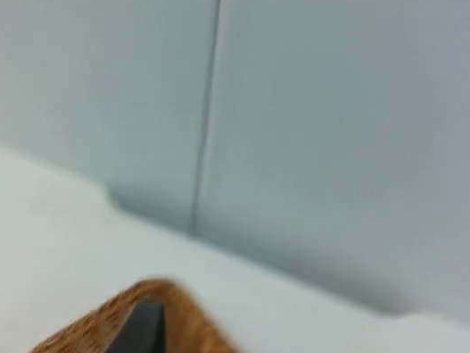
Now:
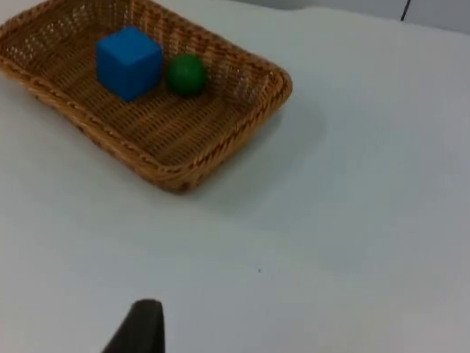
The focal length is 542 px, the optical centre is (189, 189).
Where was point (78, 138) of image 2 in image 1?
out of view
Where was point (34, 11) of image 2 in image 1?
[69, 332]
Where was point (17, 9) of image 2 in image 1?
[60, 281]
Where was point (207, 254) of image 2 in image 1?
out of view
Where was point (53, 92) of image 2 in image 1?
out of view
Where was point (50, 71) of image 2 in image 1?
out of view
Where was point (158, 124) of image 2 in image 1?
out of view
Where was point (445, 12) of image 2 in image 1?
out of view
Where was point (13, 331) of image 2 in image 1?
out of view
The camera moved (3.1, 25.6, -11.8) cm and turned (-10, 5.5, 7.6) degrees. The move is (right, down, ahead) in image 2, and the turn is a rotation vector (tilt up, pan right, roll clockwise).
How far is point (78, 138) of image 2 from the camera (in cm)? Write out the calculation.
Same point in image 1: out of view, so can't triangulate
Depth by eye: about 56.8 cm
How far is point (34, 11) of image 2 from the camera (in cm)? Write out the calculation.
Same point in image 1: (69, 332)
Lens distortion: small
Without the rotation = (69, 332) rotated by (10, -5.5, -7.6) degrees = (32, 254)
Disparity in y = 254 - 11 = 243 px
Pixels from centre = 254 - 189 = 65 px
Depth = (focal length * move down - pixels from centre * move ahead) / disparity = (542 * 25.6 - 65 * (-11.8)) / 243 = (13875.2 - (-767)) / 243 = 14642.2 / 243 = 60.3 cm
